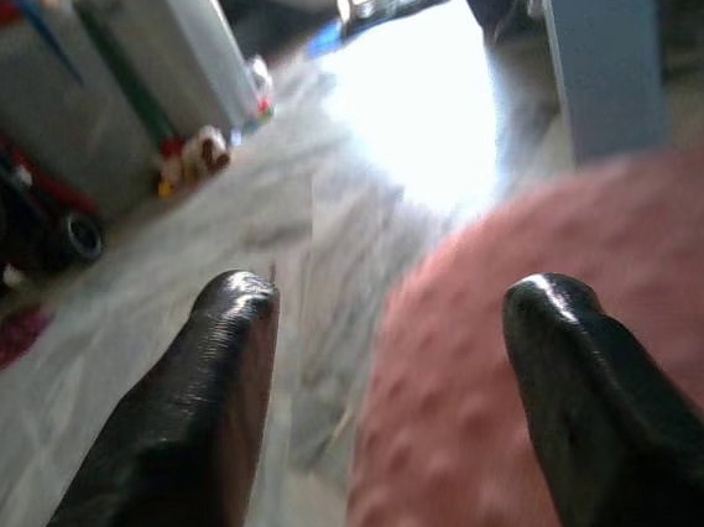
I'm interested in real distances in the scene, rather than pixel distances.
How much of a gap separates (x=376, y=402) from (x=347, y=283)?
688mm

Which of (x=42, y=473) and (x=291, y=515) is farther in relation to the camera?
(x=42, y=473)

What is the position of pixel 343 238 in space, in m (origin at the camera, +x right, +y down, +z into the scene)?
(-0.017, -0.049, 0.981)

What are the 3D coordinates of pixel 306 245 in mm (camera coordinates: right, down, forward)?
(-92, -35, 1010)

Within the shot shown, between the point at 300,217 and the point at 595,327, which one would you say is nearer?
the point at 595,327

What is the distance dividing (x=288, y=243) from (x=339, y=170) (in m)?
0.26

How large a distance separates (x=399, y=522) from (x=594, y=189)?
0.461 feet

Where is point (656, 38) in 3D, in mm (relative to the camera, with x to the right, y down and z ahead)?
(155, -114, 254)

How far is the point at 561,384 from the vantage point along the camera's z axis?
0.244ft

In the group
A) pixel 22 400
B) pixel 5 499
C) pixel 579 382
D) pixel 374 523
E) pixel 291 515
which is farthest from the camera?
pixel 22 400

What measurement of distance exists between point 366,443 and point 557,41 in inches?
8.78

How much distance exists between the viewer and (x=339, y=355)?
0.76 m

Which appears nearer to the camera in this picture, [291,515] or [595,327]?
[595,327]

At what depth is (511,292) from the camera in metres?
0.10

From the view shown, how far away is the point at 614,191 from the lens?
18.7 cm

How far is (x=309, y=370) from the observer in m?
0.76

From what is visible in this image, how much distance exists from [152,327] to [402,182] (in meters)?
0.59

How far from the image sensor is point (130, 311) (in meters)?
1.10

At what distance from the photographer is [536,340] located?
0.09 meters

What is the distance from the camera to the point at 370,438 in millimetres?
177

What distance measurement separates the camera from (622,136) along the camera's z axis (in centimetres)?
27.0

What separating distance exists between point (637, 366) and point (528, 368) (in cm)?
2.5

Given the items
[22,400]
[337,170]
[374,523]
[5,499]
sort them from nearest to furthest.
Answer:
[374,523], [5,499], [22,400], [337,170]
